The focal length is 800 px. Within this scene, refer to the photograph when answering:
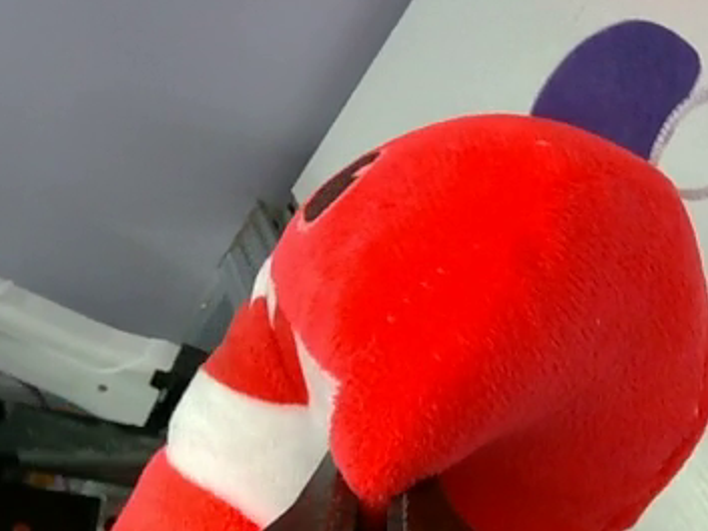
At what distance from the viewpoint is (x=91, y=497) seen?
27.2 centimetres

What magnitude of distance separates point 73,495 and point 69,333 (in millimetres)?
296

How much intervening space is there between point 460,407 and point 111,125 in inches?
27.94

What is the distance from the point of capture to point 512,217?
0.128 m

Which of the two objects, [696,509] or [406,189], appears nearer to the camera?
[406,189]

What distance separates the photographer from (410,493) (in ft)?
0.351

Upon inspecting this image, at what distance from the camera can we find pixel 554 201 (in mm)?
129

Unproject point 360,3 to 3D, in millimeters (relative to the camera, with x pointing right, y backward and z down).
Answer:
(7, -773, -244)

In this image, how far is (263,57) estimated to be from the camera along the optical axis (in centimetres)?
77.3

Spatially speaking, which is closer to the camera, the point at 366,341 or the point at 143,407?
the point at 366,341

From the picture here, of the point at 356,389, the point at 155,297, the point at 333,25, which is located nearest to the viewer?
the point at 356,389

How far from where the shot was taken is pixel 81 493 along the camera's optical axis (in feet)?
0.890

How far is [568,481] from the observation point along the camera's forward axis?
0.132 metres

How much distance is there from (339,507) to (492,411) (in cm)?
2.9

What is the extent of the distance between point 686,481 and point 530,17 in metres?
0.369

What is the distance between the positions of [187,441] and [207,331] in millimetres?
736

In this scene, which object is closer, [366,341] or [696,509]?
[366,341]

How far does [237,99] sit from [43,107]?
0.173 metres

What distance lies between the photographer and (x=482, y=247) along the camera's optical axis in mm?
125

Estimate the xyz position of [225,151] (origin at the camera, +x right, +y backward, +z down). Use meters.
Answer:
(-0.127, -0.819, -0.112)

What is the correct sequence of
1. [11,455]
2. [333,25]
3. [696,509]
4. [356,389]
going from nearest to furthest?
[356,389]
[11,455]
[696,509]
[333,25]

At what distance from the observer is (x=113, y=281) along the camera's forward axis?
0.866m

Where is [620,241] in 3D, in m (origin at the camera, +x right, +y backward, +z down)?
(0.044, -0.128, -0.004)
